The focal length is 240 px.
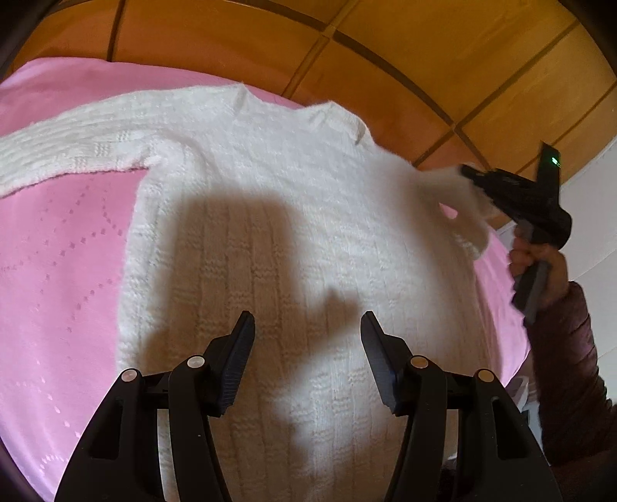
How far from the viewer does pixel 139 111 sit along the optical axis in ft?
0.505

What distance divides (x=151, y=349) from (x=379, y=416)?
5.80 inches

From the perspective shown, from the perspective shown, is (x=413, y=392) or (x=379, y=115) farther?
(x=379, y=115)

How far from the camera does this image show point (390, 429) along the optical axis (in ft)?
0.426

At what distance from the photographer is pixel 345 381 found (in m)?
0.133

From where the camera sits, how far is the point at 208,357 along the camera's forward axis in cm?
7.6

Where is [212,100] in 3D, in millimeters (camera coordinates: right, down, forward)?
(-107, -171, 203)

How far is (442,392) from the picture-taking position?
0.183ft

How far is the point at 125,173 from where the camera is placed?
0.132 m

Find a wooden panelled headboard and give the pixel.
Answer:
(386, 50)

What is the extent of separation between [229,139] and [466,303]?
1.127ft

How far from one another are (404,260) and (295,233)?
124mm

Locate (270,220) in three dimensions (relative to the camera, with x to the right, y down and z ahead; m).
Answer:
(-0.028, -0.026, 0.170)

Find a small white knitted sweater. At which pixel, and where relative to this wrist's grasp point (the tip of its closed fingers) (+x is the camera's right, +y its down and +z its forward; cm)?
(278, 216), offset (-2.3, -6.4, 4.5)

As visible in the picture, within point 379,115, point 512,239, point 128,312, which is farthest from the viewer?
point 512,239

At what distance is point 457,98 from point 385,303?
1.679 feet

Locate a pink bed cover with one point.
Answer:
(58,278)

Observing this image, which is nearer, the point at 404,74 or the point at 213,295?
the point at 213,295

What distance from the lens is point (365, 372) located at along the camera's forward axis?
0.470 ft

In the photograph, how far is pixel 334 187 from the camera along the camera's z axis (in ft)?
0.778
